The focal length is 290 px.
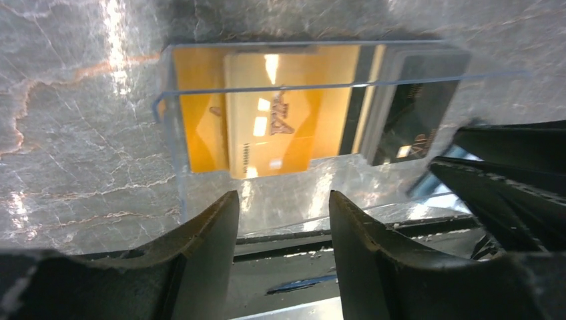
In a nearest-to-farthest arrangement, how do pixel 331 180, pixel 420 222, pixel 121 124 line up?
pixel 121 124
pixel 331 180
pixel 420 222

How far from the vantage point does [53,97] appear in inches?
6.01

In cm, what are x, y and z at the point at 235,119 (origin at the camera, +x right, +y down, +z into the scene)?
(-3.3, -2.6, 18.3)

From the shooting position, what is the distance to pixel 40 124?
0.521ft

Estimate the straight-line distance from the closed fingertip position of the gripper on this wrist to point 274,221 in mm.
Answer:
130

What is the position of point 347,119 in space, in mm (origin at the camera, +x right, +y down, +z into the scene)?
(43, -30, 211)

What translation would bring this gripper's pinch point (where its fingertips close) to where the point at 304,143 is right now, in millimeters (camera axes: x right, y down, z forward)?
(14, -32, 62)

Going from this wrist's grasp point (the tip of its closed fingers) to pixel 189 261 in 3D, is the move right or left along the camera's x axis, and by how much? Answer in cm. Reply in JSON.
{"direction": "left", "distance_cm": 2.2}

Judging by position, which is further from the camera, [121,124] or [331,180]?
[331,180]

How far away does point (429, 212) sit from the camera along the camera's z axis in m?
0.352

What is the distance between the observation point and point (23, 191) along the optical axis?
0.180 m

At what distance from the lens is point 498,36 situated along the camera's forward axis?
217 millimetres

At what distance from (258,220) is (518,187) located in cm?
19.1

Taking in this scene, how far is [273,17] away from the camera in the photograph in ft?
0.529

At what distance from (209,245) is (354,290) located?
48 millimetres

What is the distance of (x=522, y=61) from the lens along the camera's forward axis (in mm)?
242

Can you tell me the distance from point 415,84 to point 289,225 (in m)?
0.168

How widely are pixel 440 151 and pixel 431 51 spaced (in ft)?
0.368

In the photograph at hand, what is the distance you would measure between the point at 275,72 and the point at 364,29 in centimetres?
6.3

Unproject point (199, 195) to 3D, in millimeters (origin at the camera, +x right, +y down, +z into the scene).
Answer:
(-68, 26, 225)

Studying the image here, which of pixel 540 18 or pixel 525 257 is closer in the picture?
pixel 525 257

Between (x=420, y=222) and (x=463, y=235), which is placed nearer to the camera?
(x=420, y=222)

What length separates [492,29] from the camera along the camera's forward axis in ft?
0.694

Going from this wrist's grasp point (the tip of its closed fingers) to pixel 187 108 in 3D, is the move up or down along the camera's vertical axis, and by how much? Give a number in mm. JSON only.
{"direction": "up", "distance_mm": 50}

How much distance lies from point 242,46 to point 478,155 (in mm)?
164

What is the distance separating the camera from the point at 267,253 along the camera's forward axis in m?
0.302

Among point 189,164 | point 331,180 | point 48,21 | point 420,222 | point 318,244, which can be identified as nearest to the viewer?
point 48,21
